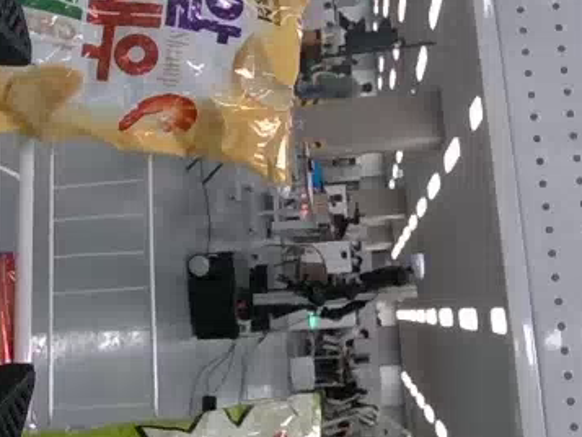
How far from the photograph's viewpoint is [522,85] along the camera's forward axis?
45.4 cm

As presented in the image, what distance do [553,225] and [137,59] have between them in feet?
0.975

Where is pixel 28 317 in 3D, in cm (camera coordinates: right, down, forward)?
(-19.2, 7.2, 46.8)

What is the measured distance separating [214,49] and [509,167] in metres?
0.217

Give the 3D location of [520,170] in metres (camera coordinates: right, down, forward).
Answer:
(0.158, -0.033, 0.444)

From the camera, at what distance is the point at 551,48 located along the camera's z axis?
45.5cm

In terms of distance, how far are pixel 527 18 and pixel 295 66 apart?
170 millimetres

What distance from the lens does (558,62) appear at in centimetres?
45.2

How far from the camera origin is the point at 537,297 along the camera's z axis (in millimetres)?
431

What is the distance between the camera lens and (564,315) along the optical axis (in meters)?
0.427

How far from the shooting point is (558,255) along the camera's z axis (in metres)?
0.432

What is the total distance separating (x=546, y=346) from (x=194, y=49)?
304 millimetres

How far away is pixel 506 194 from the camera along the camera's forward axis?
44.3 cm

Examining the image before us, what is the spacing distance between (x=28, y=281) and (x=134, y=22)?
204mm

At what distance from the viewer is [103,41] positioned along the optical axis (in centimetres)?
41.1

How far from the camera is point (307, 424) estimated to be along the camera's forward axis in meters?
0.442

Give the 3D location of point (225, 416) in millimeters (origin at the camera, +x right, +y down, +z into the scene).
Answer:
(-44, 133, 431)

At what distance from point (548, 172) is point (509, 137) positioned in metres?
0.035
